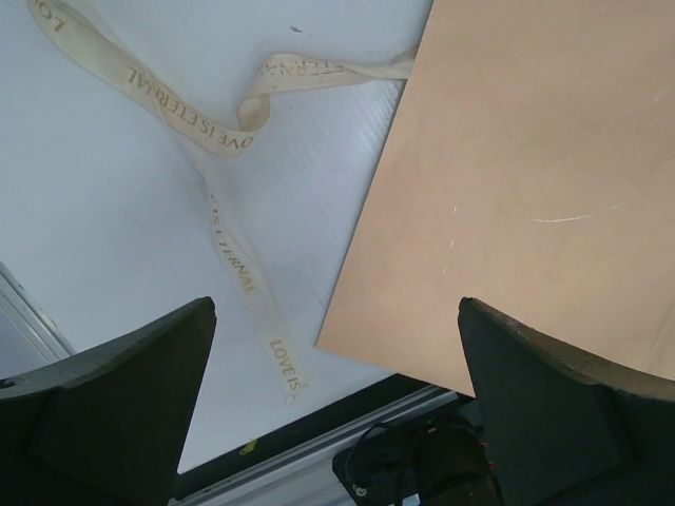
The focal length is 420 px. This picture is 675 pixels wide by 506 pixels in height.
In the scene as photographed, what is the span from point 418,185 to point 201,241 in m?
0.168

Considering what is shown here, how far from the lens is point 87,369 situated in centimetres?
8.1

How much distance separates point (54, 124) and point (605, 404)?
1.148 feet

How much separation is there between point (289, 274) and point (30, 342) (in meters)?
0.232

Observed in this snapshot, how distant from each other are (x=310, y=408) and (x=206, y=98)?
0.873 ft

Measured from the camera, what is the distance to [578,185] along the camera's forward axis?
304 mm

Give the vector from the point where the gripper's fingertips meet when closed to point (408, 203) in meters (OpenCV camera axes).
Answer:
(0.051, -0.057, 0.158)

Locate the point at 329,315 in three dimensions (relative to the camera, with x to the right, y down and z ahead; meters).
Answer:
(-0.010, 0.047, 0.336)

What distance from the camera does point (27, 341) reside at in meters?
0.341

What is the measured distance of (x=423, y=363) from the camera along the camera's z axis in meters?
0.351

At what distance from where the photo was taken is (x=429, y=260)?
0.322 metres

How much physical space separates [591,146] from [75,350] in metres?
0.441

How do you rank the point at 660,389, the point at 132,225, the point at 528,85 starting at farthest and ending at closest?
the point at 132,225
the point at 528,85
the point at 660,389

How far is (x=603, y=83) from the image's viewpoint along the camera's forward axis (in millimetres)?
281

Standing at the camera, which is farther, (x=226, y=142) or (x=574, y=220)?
(x=574, y=220)

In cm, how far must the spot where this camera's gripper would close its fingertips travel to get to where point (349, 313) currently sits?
18.8

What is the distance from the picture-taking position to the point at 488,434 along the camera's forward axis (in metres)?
0.119

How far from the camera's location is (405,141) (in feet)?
0.963

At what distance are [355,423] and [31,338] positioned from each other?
0.291 metres

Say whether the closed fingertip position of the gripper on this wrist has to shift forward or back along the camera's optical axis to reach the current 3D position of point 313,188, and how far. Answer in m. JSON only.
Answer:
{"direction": "forward", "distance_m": 0.156}

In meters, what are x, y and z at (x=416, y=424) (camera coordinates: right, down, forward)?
(0.067, 0.151, 0.371)

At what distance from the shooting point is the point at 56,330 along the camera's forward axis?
0.338 m

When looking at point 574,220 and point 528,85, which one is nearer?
point 528,85

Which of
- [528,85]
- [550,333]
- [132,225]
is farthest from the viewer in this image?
[550,333]

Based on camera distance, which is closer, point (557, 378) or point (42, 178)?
point (557, 378)

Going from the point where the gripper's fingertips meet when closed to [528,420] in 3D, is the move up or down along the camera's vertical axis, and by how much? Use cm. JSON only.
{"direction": "down", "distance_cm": 2.0}

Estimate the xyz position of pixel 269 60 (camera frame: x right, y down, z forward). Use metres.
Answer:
(-0.048, -0.130, 0.270)
